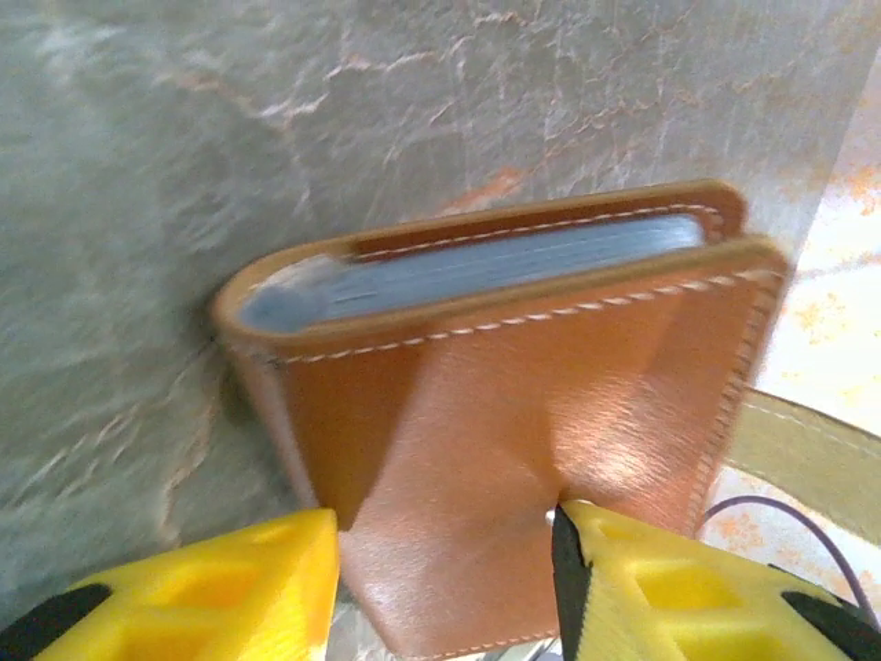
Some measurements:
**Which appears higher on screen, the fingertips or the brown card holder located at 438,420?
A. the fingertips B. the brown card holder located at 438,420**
B.

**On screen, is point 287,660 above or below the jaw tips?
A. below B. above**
A.

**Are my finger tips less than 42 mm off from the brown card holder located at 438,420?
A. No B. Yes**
B.

